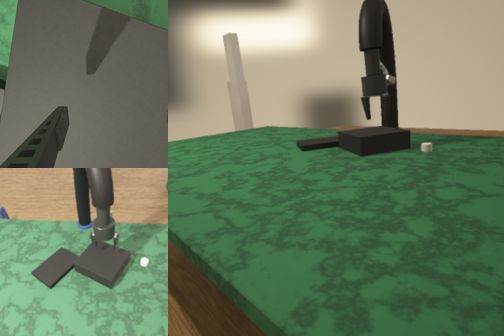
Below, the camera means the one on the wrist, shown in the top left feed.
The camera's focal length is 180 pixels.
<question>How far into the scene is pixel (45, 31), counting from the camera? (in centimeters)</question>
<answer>Somewhere near 14.5 cm.</answer>
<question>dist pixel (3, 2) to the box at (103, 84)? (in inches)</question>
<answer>Somewhere around 5.5 in.</answer>
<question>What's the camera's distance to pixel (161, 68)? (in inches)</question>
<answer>Approximately 5.7 in.</answer>
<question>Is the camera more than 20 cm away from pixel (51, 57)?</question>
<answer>no</answer>
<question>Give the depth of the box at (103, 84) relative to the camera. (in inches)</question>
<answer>Around 6.1 in.</answer>
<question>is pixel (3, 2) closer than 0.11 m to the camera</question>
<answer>no</answer>
